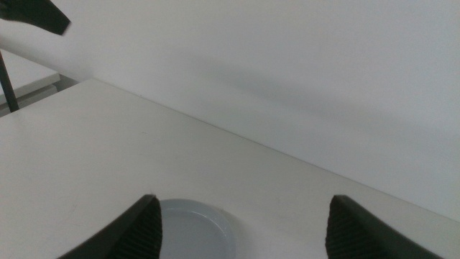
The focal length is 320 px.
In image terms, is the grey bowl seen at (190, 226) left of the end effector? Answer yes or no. yes
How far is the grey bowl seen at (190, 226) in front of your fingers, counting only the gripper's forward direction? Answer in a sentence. Counting only the direction the gripper points, the grey bowl seen at (190, 226) is ahead of the jaw tips by 13.3 inches.
